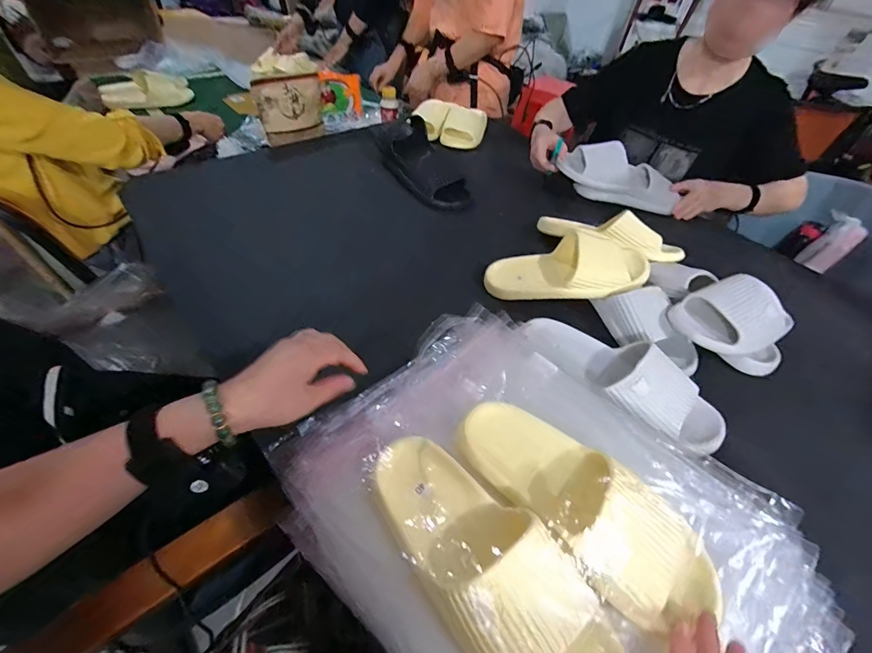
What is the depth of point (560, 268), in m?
0.604
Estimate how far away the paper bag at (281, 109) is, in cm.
100.1
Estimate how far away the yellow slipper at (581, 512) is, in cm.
36.3
